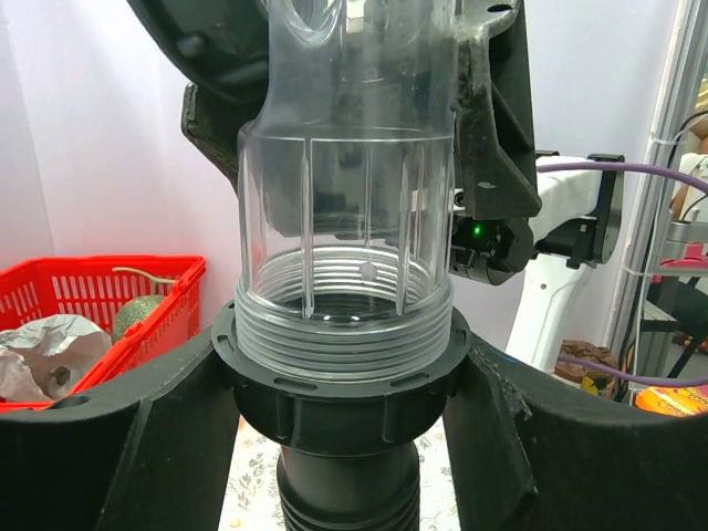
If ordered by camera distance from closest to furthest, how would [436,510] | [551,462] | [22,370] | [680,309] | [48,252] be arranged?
[551,462] < [436,510] < [22,370] < [48,252] < [680,309]

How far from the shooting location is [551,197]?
1.219 ft

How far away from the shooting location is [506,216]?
0.14m

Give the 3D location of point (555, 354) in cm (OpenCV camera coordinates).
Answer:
(24.2, 9.8, 49.6)

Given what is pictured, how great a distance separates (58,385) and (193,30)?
764 millimetres

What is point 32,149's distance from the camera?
0.75m

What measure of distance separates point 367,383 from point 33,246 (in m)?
0.89

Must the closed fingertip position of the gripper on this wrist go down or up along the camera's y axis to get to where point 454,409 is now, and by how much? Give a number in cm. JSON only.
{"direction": "down", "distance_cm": 2.0}

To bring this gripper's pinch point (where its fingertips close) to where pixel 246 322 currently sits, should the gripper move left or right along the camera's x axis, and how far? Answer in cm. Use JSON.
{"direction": "left", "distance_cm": 2.2}

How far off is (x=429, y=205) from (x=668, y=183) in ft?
2.43

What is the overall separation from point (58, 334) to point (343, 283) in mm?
707

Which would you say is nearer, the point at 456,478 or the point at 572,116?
the point at 456,478

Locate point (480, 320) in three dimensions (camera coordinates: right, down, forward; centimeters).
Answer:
(25.0, 9.4, 80.0)

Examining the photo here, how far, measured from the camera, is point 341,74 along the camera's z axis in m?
0.08

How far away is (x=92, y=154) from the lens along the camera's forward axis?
2.457 ft

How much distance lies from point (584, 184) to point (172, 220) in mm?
651

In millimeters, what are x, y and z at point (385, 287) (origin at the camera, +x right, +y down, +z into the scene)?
(9, 4, 93)

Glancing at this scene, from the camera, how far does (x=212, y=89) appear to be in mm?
91

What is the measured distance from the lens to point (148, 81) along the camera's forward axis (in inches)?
27.57

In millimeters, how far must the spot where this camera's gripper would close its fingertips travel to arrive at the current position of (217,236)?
673

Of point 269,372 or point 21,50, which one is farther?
point 21,50

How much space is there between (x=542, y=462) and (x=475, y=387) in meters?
0.03

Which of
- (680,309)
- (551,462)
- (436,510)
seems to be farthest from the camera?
(680,309)

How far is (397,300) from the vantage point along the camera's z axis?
0.310 feet

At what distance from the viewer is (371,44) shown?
0.256 ft

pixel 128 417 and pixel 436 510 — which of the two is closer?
pixel 128 417

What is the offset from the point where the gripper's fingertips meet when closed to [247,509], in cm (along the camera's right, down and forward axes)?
(-12.5, 29.2, 40.6)
